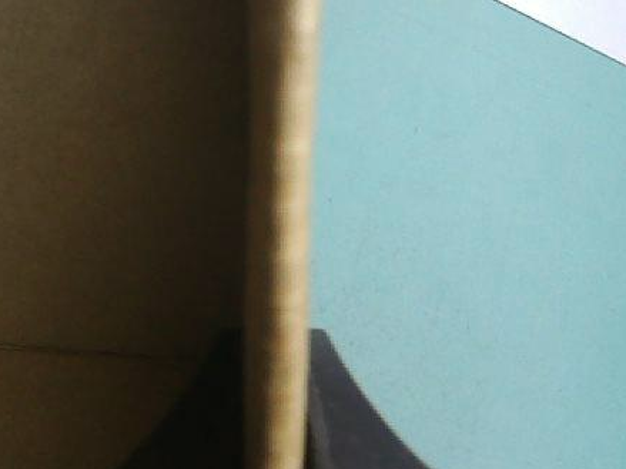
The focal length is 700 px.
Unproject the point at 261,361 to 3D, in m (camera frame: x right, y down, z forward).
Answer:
(-0.006, 0.014, 0.078)

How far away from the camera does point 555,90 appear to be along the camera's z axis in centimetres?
54.8

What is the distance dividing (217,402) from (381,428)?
21 millimetres

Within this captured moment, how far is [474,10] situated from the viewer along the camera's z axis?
0.538 metres

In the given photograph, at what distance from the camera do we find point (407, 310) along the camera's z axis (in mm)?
444

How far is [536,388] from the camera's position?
466mm

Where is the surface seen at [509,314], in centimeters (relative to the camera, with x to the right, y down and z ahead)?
(12.7, 5.1, 47.4)

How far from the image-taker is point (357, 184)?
454mm

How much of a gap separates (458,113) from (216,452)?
0.452m

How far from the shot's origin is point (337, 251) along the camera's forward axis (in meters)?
0.436

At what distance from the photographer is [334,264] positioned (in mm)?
432

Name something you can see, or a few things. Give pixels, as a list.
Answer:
- brown board (23,143)

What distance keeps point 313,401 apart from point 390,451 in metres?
0.013

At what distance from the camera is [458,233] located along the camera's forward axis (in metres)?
0.476

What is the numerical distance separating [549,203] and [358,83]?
0.162 meters
